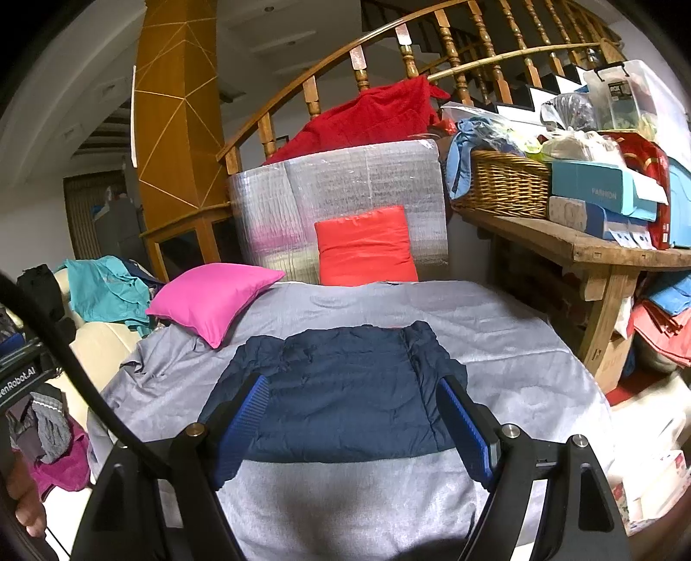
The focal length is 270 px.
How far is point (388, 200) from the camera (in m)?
1.11
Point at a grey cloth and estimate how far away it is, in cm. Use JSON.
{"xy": [497, 345], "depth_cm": 53.1}
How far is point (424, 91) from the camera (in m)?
0.87
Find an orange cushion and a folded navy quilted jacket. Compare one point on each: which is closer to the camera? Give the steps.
Orange cushion: pixel (365, 246), depth ≈ 107.4 cm
Folded navy quilted jacket: pixel (341, 389), depth ≈ 41.8 cm
Comparison: 41.8 < 107.4
Closer: folded navy quilted jacket
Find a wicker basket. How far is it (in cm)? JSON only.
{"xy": [505, 181], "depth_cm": 65.1}
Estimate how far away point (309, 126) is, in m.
0.99
